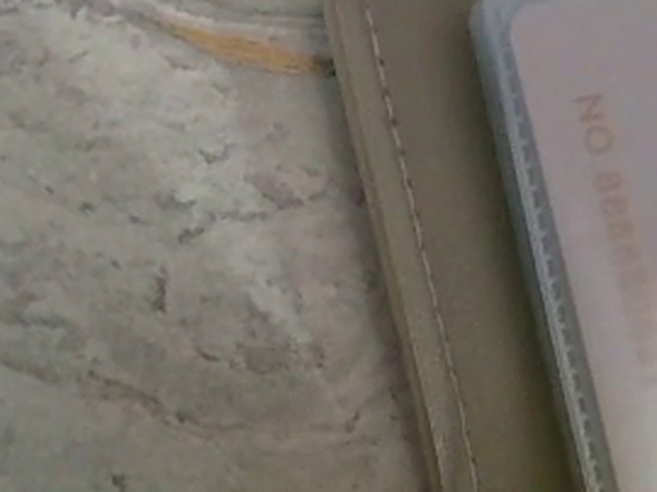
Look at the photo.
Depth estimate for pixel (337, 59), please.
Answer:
The camera is 9.4 centimetres from pixel (337, 59).
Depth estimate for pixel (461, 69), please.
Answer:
The camera is 9.5 centimetres from pixel (461, 69).
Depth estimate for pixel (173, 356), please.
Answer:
The camera is 9.1 centimetres from pixel (173, 356).
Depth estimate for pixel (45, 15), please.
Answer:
The camera is 9.0 centimetres from pixel (45, 15).
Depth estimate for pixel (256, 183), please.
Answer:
The camera is 9.3 centimetres from pixel (256, 183).
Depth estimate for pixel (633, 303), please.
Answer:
The camera is 8.4 centimetres from pixel (633, 303).
